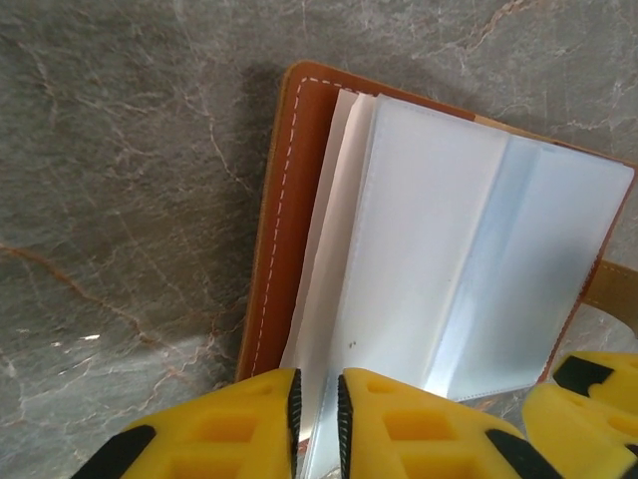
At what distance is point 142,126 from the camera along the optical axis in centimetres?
7.9

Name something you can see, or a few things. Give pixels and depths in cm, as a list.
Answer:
- brown cover (295, 200): 9.0 cm

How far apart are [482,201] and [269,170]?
65 mm

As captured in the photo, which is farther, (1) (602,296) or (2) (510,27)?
(1) (602,296)

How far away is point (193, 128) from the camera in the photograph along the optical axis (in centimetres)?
8.3

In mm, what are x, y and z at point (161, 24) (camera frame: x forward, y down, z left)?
(74, -41, 29)

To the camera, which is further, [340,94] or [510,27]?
[510,27]

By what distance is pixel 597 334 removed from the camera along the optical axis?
205mm

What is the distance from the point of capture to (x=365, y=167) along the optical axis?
0.277ft

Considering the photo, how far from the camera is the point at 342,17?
0.288 feet

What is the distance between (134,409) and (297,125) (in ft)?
0.276

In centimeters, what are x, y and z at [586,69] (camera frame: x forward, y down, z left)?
(12.8, -5.6, -9.0)

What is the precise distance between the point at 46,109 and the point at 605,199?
17.3cm

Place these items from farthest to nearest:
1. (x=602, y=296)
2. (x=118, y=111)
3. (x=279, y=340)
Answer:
1. (x=602, y=296)
2. (x=279, y=340)
3. (x=118, y=111)

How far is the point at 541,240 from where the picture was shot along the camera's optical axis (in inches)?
5.33

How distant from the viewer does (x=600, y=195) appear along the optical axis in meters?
0.141

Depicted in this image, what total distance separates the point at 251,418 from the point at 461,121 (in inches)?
3.23

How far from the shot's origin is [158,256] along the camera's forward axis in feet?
0.296
